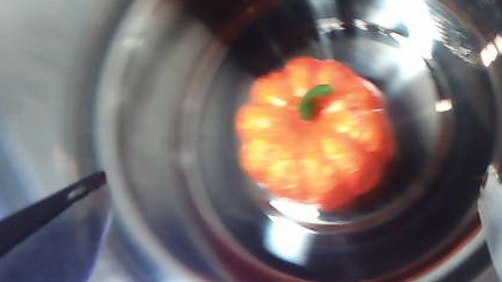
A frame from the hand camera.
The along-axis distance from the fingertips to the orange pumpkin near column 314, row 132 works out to 13.7 centimetres.
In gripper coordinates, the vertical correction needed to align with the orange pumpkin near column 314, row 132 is 5.3 centimetres down.
